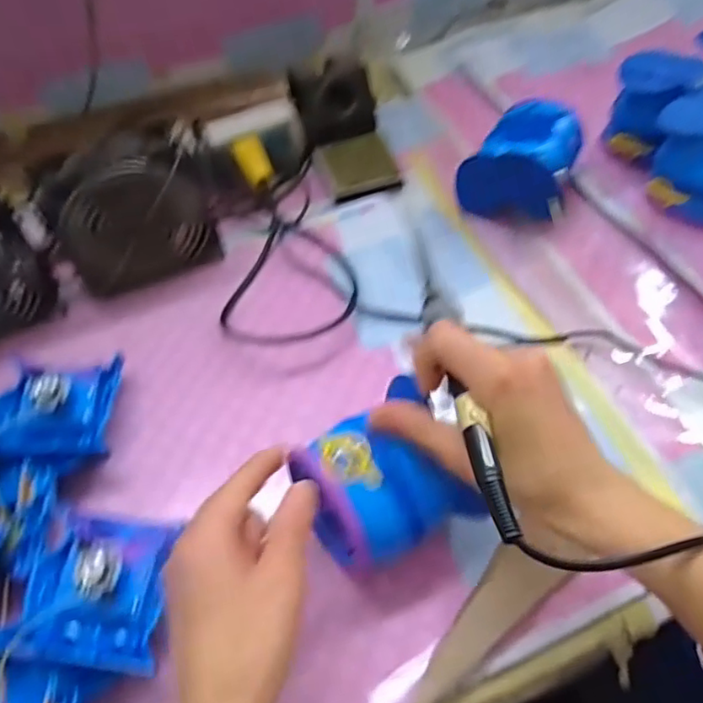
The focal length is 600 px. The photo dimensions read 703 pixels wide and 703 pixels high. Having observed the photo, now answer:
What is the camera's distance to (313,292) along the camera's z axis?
1.617 ft

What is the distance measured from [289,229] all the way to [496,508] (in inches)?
13.68

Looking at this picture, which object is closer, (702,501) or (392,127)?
(702,501)

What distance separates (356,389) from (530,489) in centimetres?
17.7

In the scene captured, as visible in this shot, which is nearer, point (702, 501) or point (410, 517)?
point (410, 517)

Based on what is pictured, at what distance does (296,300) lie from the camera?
1.604 feet

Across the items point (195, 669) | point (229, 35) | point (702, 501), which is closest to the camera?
point (195, 669)

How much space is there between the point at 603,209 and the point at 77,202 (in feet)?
1.382

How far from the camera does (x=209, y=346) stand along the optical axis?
1.541ft

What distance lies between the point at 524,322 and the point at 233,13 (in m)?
0.514

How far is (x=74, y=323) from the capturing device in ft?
1.628

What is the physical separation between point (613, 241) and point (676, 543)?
0.296 m

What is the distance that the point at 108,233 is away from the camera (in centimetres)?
47.2

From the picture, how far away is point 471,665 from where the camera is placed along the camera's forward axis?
13.14 inches

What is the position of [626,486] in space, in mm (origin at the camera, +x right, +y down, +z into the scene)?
(134, 66, 292)

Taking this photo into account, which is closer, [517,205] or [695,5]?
[517,205]

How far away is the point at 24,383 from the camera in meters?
0.437

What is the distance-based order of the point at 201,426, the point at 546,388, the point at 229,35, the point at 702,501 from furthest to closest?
the point at 229,35 > the point at 201,426 > the point at 702,501 > the point at 546,388

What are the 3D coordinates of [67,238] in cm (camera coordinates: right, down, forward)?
(-21.5, -8.5, 45.3)

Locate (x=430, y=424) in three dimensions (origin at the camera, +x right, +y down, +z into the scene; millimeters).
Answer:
(43, 40, 327)

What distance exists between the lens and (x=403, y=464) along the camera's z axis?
33.2 cm

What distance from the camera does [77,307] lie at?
1.669 ft

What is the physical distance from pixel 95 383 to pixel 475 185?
0.347m
